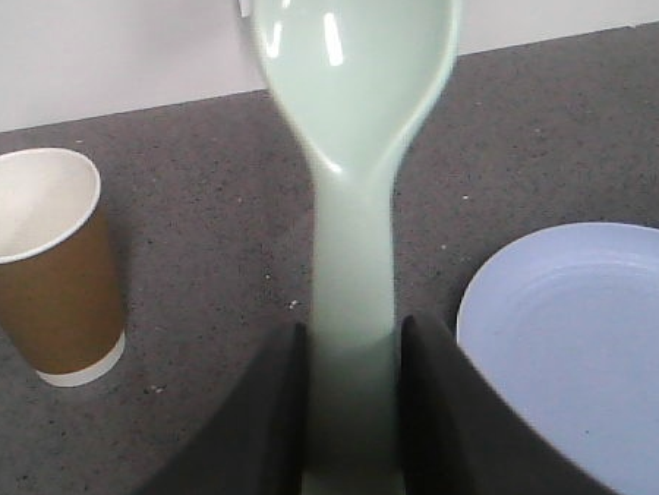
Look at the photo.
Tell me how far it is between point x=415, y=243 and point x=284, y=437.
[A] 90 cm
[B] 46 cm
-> B
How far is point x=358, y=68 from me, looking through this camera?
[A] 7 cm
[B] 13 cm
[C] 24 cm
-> B
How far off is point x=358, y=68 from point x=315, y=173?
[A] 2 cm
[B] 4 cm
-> A
